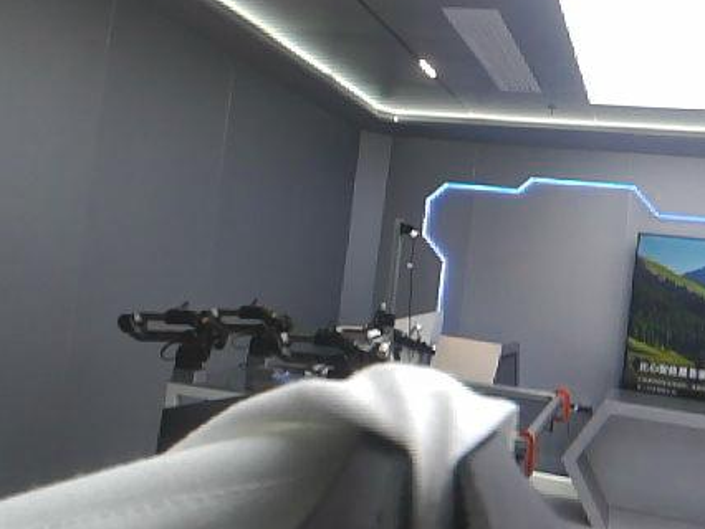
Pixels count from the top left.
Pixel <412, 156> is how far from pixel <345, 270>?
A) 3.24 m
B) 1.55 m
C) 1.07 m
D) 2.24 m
C) 1.07 m
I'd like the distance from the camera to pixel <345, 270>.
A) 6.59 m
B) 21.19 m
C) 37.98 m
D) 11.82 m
A) 6.59 m
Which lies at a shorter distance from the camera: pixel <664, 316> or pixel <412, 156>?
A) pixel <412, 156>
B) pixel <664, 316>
B) pixel <664, 316>
